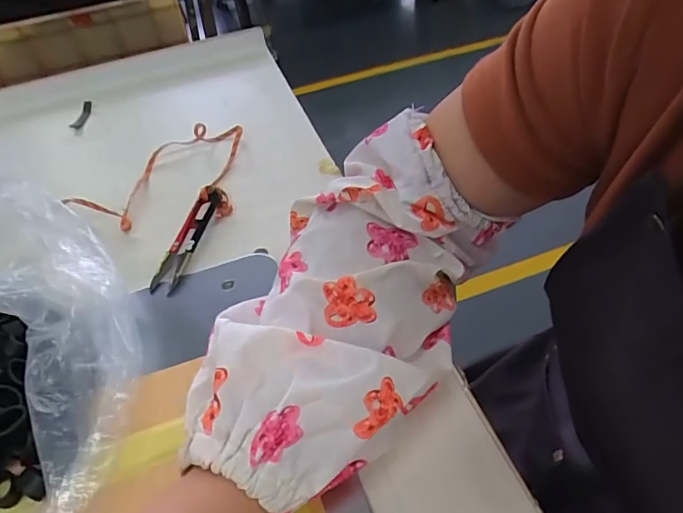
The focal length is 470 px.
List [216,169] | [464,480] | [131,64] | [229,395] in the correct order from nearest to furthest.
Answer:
[229,395] → [464,480] → [216,169] → [131,64]

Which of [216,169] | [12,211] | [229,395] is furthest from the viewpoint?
[216,169]

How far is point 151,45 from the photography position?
2053 millimetres

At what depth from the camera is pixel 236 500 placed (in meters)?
0.20

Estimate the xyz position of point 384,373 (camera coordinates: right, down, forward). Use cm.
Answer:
(2.0, 5.6, 22.6)

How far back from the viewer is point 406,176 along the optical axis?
0.26 meters

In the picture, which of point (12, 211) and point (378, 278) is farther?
point (12, 211)

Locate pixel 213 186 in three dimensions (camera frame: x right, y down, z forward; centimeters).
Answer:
(-11.0, -6.0, 41.0)

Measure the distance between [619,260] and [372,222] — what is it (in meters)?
0.13

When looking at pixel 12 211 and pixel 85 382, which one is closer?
pixel 85 382

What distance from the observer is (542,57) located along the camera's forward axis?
217 mm

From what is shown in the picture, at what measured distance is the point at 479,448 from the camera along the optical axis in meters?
0.26

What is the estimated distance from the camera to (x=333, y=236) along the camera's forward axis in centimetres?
27.4

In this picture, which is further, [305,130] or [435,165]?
[305,130]

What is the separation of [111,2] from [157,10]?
16.0 cm

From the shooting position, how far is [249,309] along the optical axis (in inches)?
11.90

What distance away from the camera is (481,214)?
10.81 inches

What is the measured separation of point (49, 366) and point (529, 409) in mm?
371

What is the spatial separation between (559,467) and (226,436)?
0.875 ft

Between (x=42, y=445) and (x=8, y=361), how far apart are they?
0.06 meters

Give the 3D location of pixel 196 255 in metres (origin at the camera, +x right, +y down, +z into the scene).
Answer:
(-0.112, -0.001, 0.366)

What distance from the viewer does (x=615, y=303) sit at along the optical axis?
221 millimetres

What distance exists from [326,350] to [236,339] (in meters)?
0.04
